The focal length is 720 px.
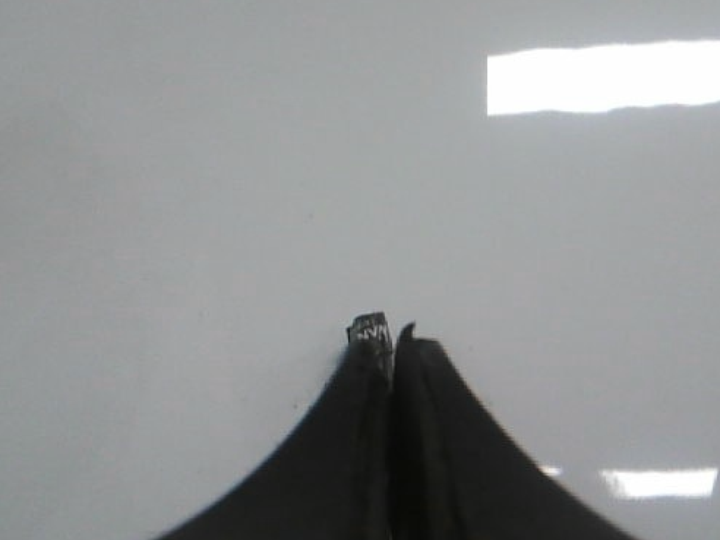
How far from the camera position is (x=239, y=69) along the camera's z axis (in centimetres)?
42.4

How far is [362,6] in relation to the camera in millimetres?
428

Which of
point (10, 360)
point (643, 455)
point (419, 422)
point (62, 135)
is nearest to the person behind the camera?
point (419, 422)

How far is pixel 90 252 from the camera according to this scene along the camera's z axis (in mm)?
398

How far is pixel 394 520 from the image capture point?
104 mm

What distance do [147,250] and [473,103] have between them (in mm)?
201

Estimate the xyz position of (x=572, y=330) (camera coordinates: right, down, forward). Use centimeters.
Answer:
(11.0, 3.1, 37.0)

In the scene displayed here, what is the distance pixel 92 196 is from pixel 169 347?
0.323 ft

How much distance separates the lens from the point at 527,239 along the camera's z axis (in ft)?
1.27

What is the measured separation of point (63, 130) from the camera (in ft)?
1.38

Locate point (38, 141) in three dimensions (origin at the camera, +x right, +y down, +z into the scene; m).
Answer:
(-0.182, -0.074, 0.418)

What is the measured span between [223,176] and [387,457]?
12.78 inches

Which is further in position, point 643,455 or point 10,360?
point 10,360

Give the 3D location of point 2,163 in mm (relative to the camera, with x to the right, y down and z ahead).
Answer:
(-201, -61, 415)

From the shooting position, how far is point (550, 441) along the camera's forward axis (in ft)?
1.16

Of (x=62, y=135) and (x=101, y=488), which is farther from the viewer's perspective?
(x=62, y=135)

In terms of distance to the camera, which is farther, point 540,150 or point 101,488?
point 540,150

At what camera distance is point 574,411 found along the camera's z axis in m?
0.36

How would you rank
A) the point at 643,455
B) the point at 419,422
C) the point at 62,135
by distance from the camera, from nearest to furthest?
the point at 419,422 < the point at 643,455 < the point at 62,135

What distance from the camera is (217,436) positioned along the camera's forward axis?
0.36 metres

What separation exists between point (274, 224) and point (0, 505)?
0.614 ft

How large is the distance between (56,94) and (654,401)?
1.215 ft

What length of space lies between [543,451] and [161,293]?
8.35 inches
